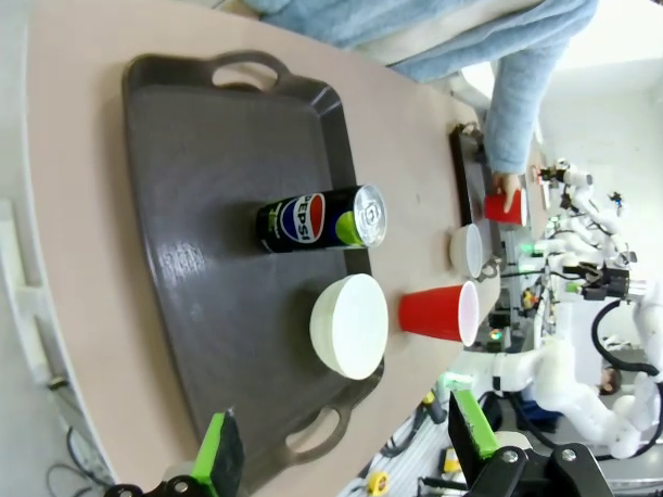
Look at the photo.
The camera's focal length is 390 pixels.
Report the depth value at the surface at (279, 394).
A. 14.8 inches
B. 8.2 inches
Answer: A.
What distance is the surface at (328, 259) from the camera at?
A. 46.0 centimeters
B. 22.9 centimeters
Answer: A.
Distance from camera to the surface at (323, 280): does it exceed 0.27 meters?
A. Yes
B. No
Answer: A.
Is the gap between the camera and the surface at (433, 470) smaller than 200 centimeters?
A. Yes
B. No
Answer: A.
